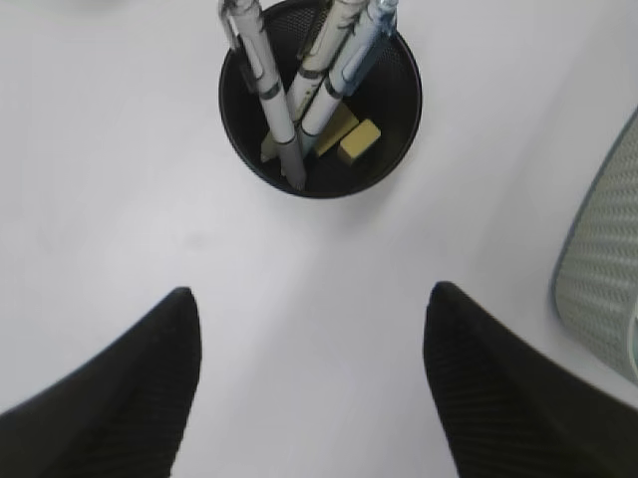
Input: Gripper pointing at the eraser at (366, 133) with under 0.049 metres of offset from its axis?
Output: Yep
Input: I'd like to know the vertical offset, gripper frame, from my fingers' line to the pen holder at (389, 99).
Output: 0.029 metres up
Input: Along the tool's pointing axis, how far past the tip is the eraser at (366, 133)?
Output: 0.154 metres
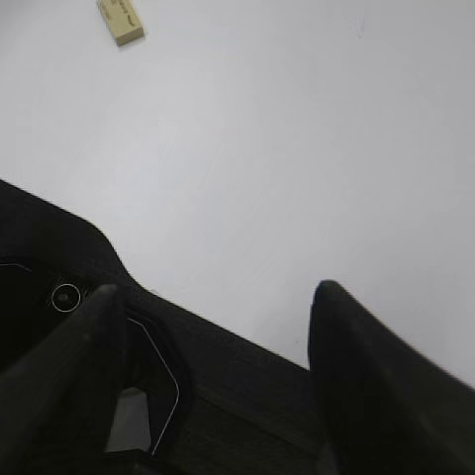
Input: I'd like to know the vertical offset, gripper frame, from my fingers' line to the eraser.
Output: 0.059 metres up
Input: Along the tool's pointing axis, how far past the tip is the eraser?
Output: 0.265 metres
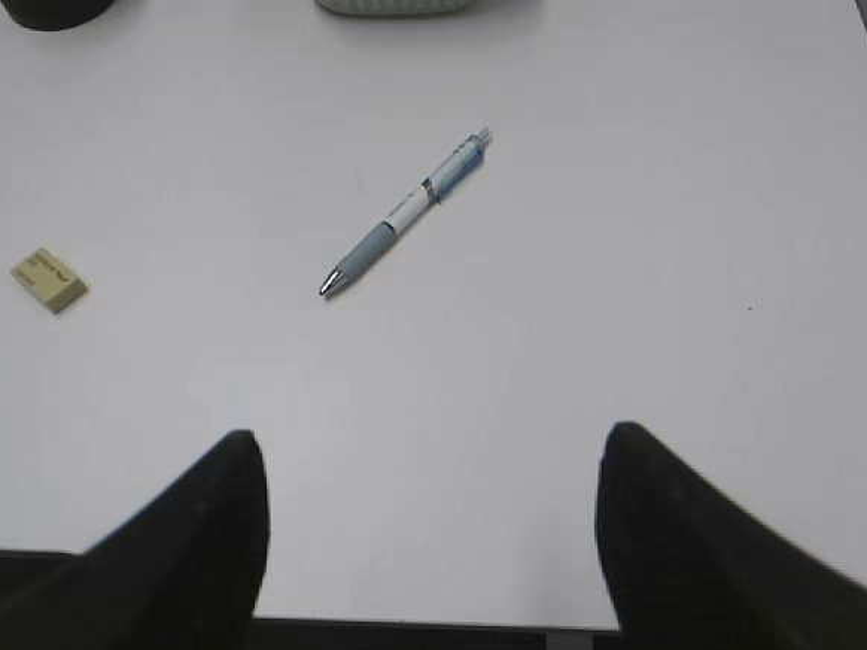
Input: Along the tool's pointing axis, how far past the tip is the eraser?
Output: 0.264 metres
